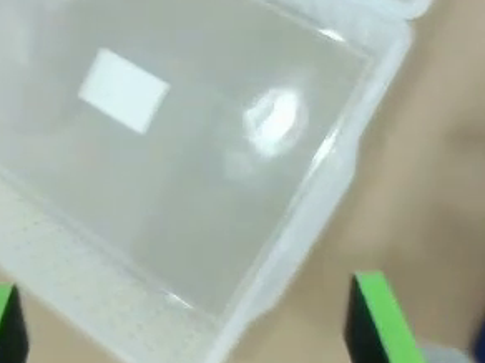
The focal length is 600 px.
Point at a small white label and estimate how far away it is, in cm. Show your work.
Position in the image: (118, 88)
Opposite edges: (108, 115), (136, 66)
Size in pixels = √((136 − 108)² + (115 − 66)²) = 56 px
True size ≈ 3.5 cm
Depth = focal length × true size / size in pixels = 600 × 3.5 / 56 = 37.5 cm
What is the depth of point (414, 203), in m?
0.315
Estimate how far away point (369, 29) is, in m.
0.269
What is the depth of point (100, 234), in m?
0.374
